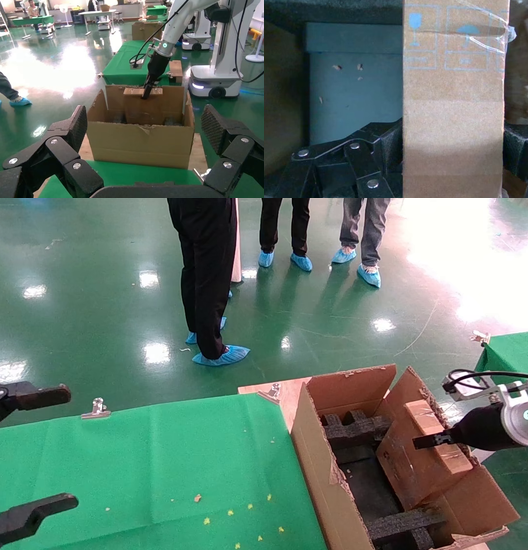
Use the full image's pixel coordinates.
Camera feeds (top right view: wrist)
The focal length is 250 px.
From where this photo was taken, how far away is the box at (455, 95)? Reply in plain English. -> 4.8 in from the camera.
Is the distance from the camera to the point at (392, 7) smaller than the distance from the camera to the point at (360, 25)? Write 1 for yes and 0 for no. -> 1
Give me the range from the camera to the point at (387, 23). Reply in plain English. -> Approximately 13.7 in.
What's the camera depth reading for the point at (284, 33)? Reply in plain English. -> About 15.9 in from the camera.
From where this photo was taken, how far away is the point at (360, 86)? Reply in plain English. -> Estimated at 15.0 in.
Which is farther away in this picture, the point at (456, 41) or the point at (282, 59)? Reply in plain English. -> The point at (282, 59) is the more distant one.
